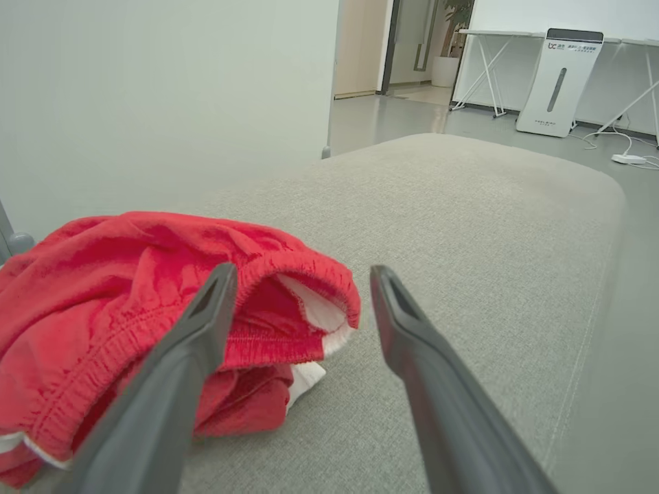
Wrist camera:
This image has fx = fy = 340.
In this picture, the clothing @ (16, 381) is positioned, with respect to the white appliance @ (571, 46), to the left.
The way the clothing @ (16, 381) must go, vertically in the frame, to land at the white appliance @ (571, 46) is up.
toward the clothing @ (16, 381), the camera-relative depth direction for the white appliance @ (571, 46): closer
